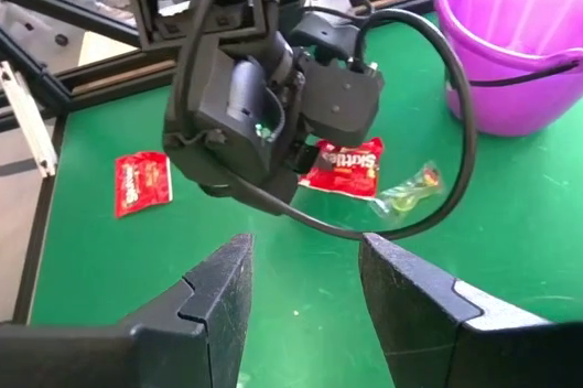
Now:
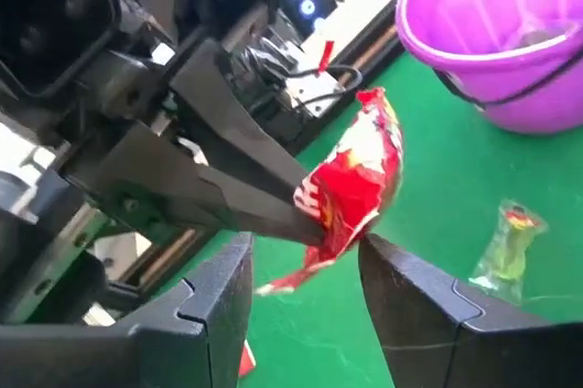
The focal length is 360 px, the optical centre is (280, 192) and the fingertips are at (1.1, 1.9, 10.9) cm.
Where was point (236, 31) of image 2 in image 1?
out of view
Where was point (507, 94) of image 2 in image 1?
[478, 78]
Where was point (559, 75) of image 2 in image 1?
[517, 82]
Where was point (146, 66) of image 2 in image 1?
out of view
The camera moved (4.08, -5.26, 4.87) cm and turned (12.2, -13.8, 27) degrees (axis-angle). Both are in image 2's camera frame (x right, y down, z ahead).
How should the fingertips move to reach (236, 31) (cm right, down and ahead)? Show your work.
Match in image 1: out of view, so can't triangulate
Depth by eye ~ 16.3 cm
Right of the camera = (x - centre x) * depth / focal length = (236 - 280) * 16.3 / 360 = -2.0 cm
Down from the camera = (y - centre y) * depth / focal length = (31 - 192) * 16.3 / 360 = -7.3 cm
From the fingertips = (right, down, depth) - fingertips = (-2.0, -7.3, 16.3) - (1.1, 1.9, 10.9) = (-3.1, -9.2, 5.4) cm
Between the fingers? no
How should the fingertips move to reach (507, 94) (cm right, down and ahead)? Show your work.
Match in image 1: (478, 78)
Lens distortion: small
Without the rotation = (478, 78) rotated by (-12.2, 13.8, -27) degrees = (519, 42)
Disparity in y = 42 - 94 = -52 px
Pixels from centre = 42 - 192 = -150 px
Depth = (focal length * move down - pixels from centre * move ahead) / disparity = (360 * (-5.26) - (-150) * 4.87) / (-52) = (-1893.6 - (-730.5)) / (-52) = -1163.1 / (-52) = 22.4 cm
Right of the camera = (x - centre x) * depth / focal length = (507 - 280) * 22.4 / 360 = 14.1 cm
Down from the camera = (y - centre y) * depth / focal length = (94 - 192) * 22.4 / 360 = -6.1 cm
From the fingertips = (right, down, depth) - fingertips = (14.1, -6.1, 22.4) - (1.1, 1.9, 10.9) = (13.0, -8.0, 11.5) cm
Between the fingers? no
